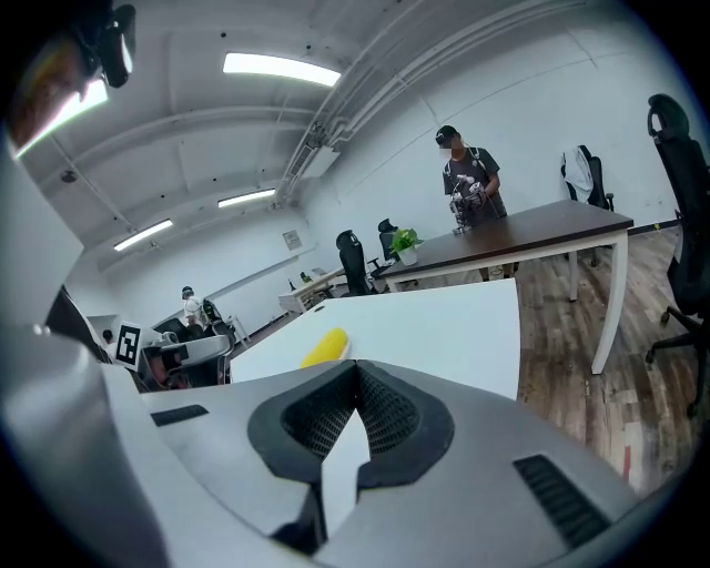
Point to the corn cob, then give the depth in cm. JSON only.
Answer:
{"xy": [325, 347], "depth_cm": 35.3}

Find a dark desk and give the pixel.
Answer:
(521, 237)

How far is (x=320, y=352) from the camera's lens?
1.125 ft

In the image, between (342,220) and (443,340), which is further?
(342,220)

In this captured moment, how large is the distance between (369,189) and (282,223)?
3.16 metres

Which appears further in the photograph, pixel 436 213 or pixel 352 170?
pixel 352 170

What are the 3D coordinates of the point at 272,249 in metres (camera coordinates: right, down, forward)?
(-2.547, -0.866, 4.677)

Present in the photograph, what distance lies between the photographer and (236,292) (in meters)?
4.01

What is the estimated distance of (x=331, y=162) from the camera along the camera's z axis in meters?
3.21

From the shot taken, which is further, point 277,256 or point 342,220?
point 277,256

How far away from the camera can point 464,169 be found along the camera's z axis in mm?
1117

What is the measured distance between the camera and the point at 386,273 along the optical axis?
3.337 ft

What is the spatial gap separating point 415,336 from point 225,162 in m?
4.14

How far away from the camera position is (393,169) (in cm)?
260.6

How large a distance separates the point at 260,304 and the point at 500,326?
5.13 metres

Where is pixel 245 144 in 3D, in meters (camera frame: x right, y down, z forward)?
(-2.055, -2.455, 2.256)

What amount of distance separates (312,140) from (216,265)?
389.7cm

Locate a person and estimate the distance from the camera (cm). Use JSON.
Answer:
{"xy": [467, 179], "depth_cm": 103.1}

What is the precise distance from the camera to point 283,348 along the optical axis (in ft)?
1.86

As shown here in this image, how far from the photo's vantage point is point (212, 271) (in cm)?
367.1
